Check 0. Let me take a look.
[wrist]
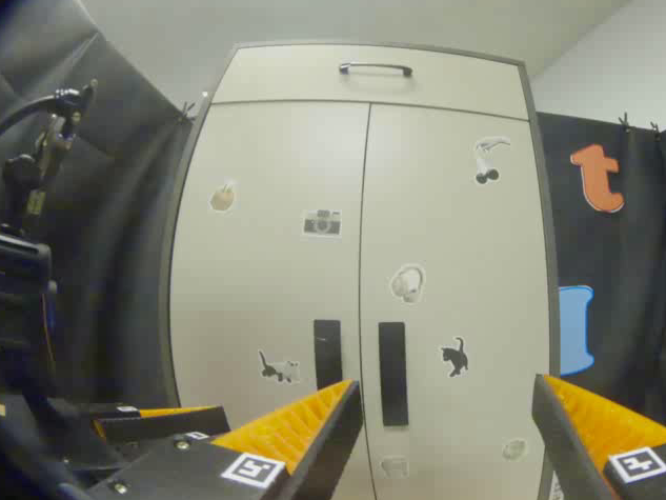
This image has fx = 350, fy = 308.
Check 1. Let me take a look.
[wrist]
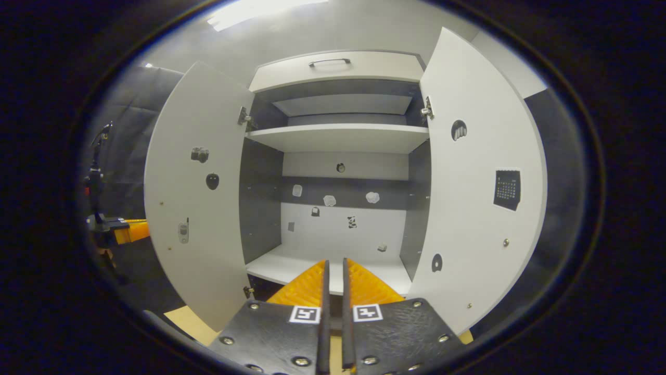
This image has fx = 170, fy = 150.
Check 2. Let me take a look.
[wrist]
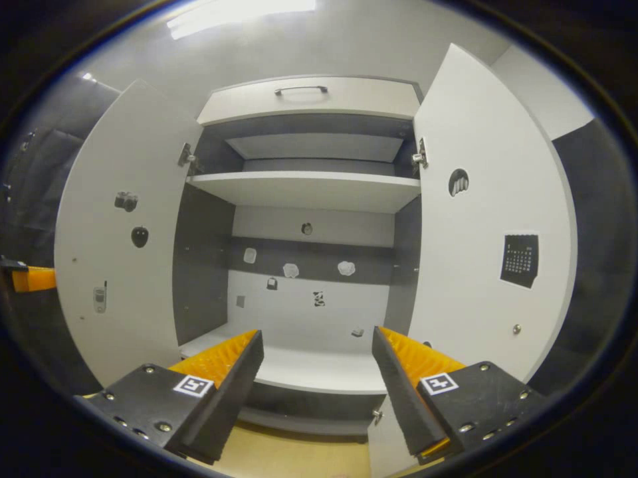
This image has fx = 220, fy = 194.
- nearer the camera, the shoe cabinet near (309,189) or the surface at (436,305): The surface at (436,305)
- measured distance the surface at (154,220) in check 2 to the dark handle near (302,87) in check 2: 472 mm
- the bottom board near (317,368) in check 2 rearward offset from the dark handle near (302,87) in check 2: 129 mm
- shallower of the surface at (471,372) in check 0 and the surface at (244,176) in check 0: The surface at (471,372) in check 0
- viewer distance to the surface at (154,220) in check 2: 348 mm
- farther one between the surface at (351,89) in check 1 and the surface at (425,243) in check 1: The surface at (351,89) in check 1
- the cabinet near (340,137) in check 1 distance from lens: 475 mm
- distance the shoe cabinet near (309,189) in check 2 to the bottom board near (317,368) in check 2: 552 mm
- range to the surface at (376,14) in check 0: 1589 mm
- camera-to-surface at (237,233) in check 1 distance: 451 mm
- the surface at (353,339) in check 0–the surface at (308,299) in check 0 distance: 70 mm
